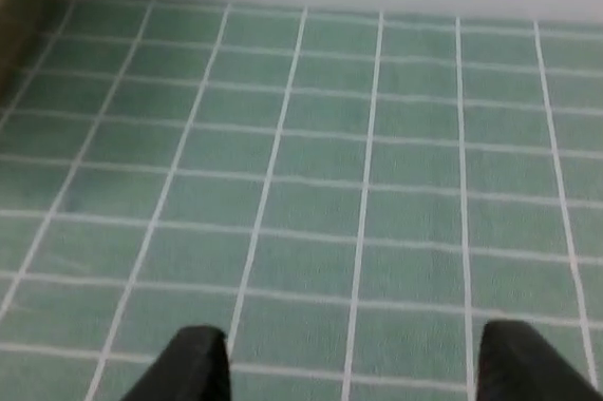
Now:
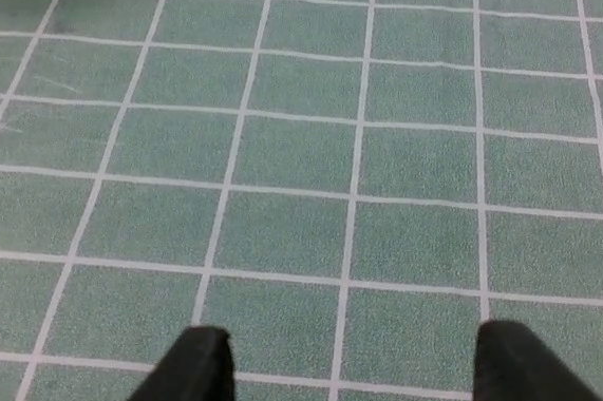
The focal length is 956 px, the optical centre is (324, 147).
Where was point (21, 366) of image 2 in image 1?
out of view
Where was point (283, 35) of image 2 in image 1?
[282, 215]
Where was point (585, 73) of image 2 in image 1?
[567, 255]
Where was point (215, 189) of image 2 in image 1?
hidden
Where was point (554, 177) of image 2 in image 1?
hidden
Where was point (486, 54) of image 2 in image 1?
[473, 235]
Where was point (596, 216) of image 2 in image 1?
hidden
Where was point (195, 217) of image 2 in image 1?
hidden
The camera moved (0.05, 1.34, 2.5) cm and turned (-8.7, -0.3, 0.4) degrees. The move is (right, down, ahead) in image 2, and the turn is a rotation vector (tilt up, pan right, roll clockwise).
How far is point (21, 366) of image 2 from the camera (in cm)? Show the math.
Match in image 1: out of view, so can't triangulate
Depth ≈ 30.4 cm
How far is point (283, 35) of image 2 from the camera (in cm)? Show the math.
Match in image 1: (282, 215)
Lens distortion: small
Without the rotation = (282, 215) rotated by (8.7, 0.3, -0.4) degrees = (287, 70)
Shift in y = 70 - 35 = 35 px
Pixels from centre = 70 - 147 = -77 px
Depth = (focal length · move down - pixels from centre · move ahead) / shift = (956 · 1.34 - (-77) · 2.5) / 35 = (1281.04 - (-192.5)) / 35 = 1473.54 / 35 = 42.1 cm
